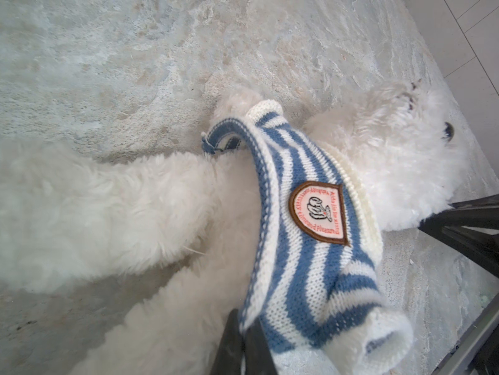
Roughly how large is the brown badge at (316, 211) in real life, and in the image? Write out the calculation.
Real size: about 3.2 cm
Edge pixels: (313, 181), (319, 240)
Size in pixels = sqrt((319 - 313)^2 + (240 - 181)^2) = 59 px
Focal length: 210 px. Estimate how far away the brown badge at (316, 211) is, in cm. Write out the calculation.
Depth = focal length * real size / size in pixels = 210 * 3.2 / 59 = 11.4 cm
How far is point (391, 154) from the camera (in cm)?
14.9
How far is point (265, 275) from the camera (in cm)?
9.0
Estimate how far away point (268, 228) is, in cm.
9.7
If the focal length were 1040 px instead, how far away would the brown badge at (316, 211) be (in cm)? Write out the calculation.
Depth = focal length * real size / size in pixels = 1040 * 3.2 / 59 = 56.4 cm
